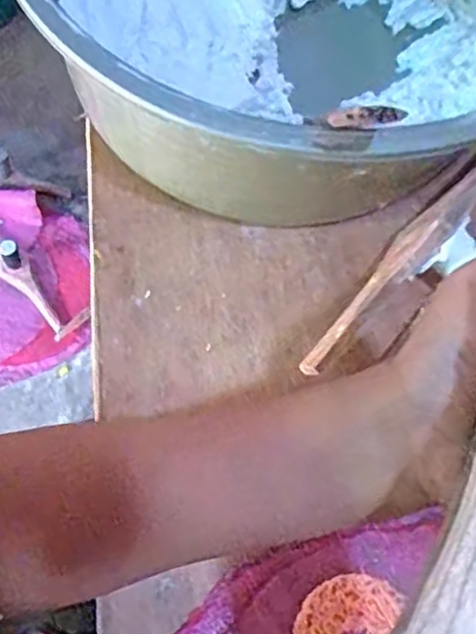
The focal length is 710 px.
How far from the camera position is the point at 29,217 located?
156.0cm

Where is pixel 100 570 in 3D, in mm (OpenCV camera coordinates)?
(-64, 116, 321)

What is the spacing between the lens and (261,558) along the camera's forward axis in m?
0.46

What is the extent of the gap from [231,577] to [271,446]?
179 mm

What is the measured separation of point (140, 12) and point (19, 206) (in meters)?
1.15

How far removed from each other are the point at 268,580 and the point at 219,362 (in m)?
0.15

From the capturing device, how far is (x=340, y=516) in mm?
298

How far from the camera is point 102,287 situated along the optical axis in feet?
1.67

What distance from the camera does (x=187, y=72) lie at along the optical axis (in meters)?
0.48

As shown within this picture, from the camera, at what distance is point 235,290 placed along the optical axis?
530mm

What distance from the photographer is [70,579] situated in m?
0.32

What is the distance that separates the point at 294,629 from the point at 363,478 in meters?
0.19

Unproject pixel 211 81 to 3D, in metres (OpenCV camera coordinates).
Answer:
(-0.021, -0.164, 0.487)

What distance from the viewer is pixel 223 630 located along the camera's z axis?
1.420 feet

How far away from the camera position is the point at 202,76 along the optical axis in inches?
19.15

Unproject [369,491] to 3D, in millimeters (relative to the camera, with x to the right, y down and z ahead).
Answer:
(50, 69, 292)
